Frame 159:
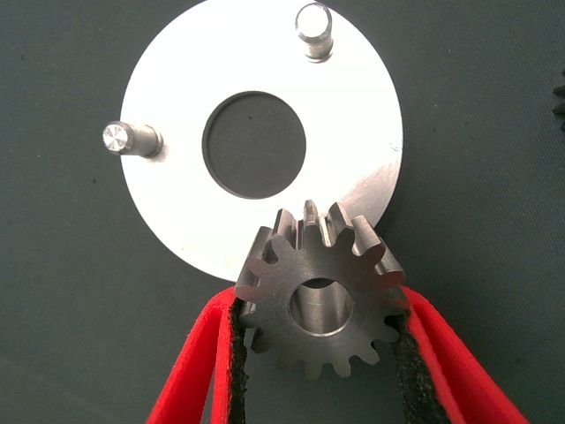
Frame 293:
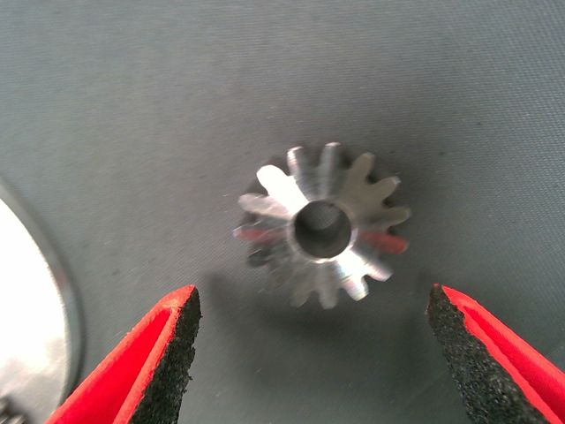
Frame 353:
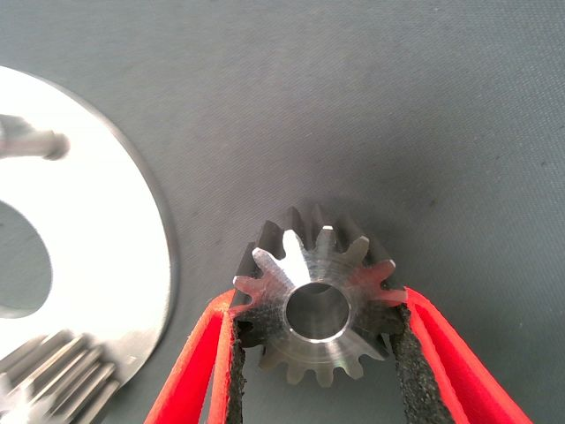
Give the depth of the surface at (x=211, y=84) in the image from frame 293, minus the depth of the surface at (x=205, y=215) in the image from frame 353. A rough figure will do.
-0.02 meters.
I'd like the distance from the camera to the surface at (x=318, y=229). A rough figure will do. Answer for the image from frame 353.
0.08 meters.
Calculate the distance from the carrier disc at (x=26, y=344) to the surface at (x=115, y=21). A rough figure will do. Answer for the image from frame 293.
0.11 meters.
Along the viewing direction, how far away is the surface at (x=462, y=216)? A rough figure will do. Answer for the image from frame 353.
0.12 meters.
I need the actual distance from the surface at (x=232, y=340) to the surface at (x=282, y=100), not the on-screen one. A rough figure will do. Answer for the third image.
0.08 meters.
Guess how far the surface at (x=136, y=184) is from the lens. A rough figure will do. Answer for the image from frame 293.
0.11 meters.
